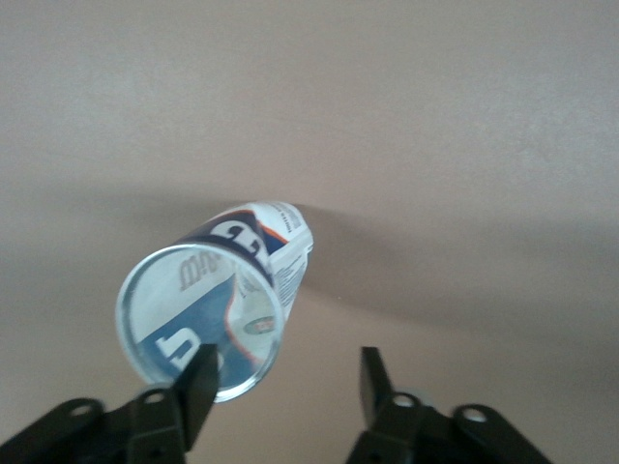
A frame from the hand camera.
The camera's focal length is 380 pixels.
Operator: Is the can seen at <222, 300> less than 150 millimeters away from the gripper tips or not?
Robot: yes
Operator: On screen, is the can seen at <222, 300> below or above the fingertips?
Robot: above
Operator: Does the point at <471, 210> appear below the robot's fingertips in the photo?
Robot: no
